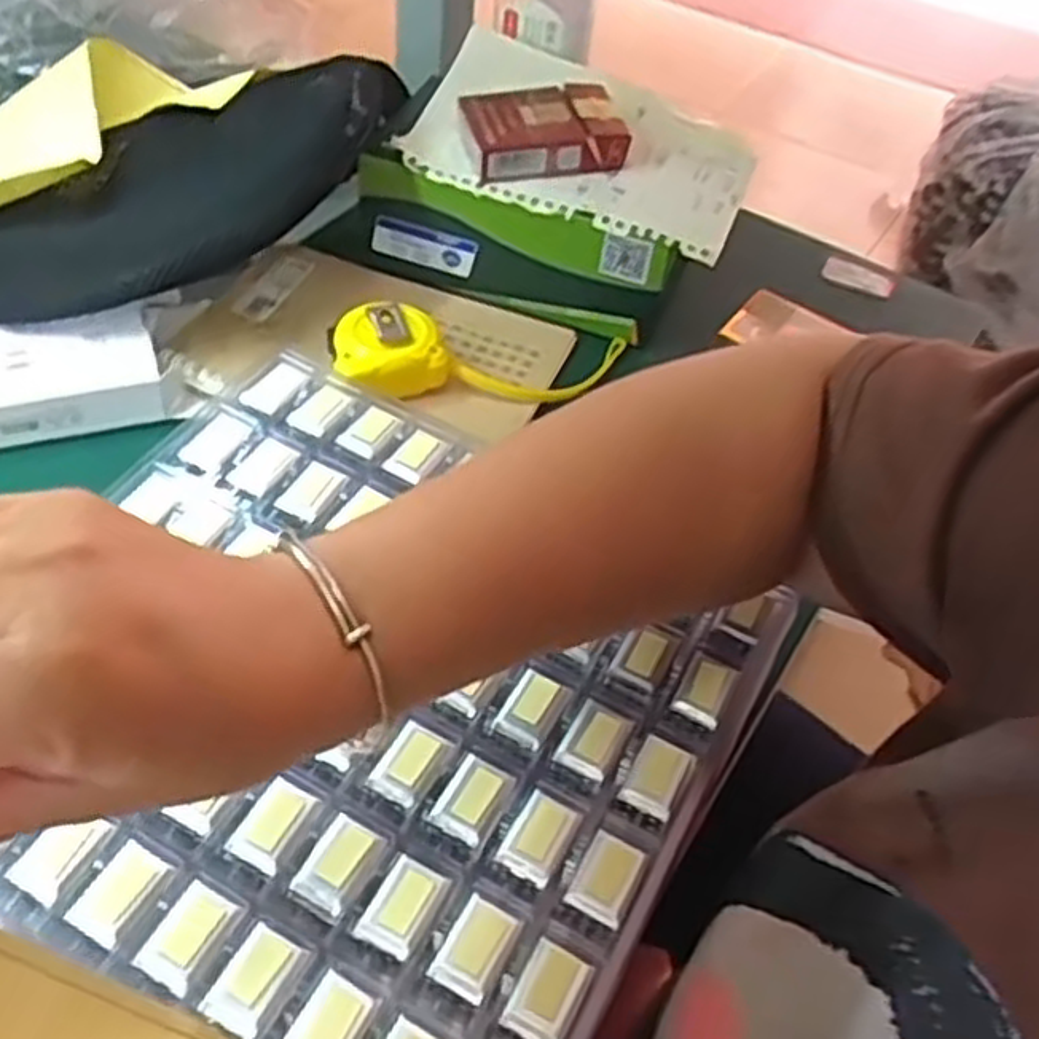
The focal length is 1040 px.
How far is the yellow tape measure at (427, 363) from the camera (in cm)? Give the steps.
Opposite edges: (328, 340), (600, 382)
Real size ~ 15.6 cm
Apparent size = sqrt((600 - 328)**2 + (382 - 340)**2) = 275 px
Depth = focal length * real size / apparent size = 1040 * 15.6 / 275 = 59.0 cm
